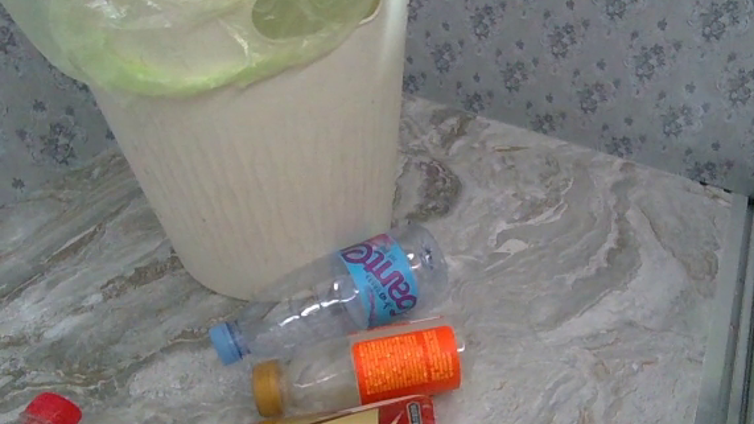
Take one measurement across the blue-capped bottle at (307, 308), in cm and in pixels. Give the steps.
Actual size: about 19.5 cm
Opposite edges: (214, 344), (442, 256)
Apparent size = sqrt((442 - 214)^2 + (344 - 256)^2) = 244 px
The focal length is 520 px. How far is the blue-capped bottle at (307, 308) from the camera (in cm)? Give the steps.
Distance = focal length * actual size / apparent size = 520 * 19.5 / 244 = 41.6 cm
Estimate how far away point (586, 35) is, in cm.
67.2
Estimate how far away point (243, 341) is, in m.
0.396
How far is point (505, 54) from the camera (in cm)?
74.1
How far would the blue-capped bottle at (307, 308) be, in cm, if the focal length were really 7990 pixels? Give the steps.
Distance = focal length * actual size / apparent size = 7990 * 19.5 / 244 = 638.5 cm
